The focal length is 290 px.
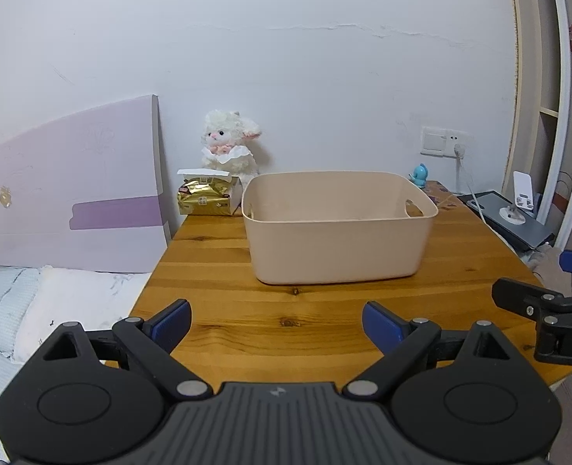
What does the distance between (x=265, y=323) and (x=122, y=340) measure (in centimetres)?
31.1

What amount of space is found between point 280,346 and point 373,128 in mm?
675

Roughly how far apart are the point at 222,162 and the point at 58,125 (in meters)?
0.608

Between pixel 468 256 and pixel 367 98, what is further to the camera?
pixel 367 98

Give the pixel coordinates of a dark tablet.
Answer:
[528, 232]

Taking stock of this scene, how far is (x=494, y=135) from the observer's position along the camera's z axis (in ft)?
2.525

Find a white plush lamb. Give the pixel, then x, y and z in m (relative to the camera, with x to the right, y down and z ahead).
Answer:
(231,144), at (-0.136, -0.221, 0.696)

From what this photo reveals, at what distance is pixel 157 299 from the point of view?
1.360 ft

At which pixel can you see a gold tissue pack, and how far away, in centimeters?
(207, 198), 64.0 centimeters

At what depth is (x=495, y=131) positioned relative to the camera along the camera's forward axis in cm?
76.3

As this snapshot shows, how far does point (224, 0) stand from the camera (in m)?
0.588

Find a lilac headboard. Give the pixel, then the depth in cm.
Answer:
(64,198), 75.8 cm

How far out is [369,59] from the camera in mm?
680

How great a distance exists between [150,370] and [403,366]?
68mm

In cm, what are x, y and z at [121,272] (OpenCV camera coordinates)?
(-54.8, 13.5, 85.4)

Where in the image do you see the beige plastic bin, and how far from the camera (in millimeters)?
(336, 245), 388 millimeters

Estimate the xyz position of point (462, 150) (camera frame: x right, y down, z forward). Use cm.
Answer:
(57.6, -26.6, 79.7)

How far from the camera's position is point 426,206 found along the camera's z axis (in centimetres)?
43.5

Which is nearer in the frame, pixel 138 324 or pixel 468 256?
pixel 138 324

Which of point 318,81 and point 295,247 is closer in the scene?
point 295,247

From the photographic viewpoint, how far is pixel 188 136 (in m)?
0.783

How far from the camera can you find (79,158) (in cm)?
71.7

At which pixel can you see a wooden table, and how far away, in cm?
[316, 311], 39.2 cm
